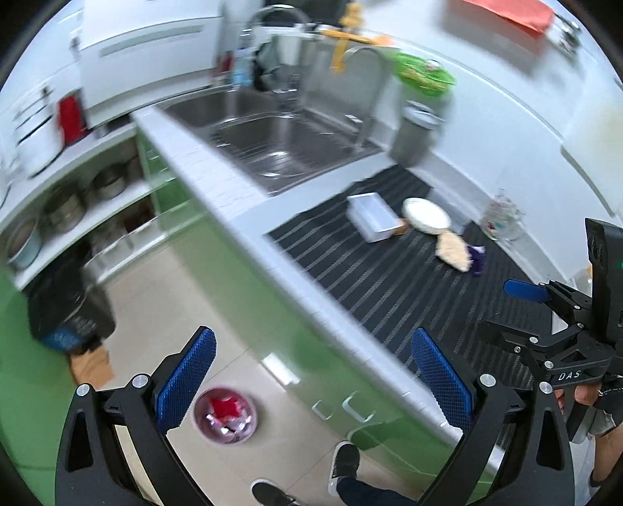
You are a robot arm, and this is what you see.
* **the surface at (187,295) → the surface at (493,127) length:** 138.0 cm
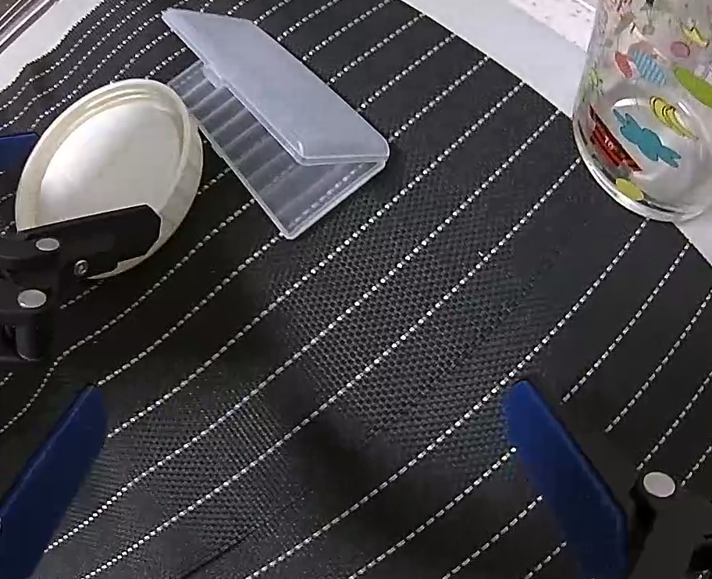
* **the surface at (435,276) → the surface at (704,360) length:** 11.2 cm
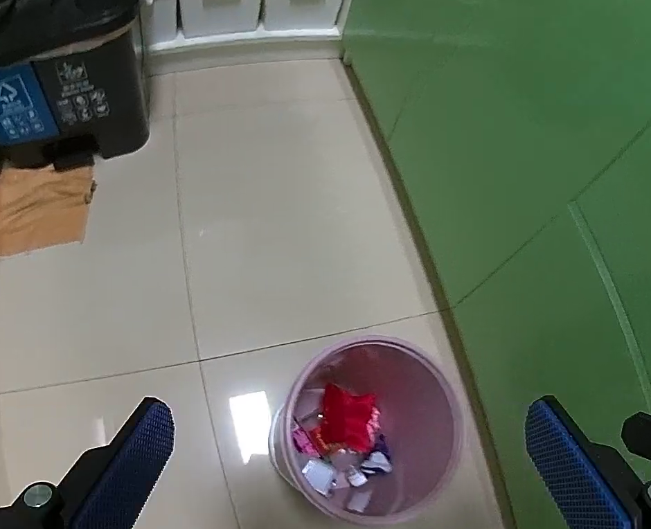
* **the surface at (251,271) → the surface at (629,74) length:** 68.2 cm
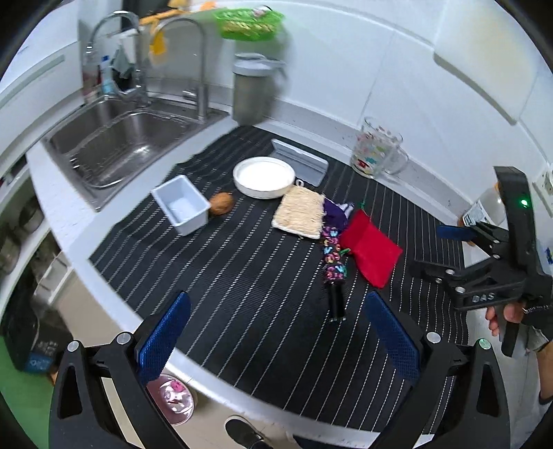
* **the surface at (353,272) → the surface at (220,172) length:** 26.3 cm
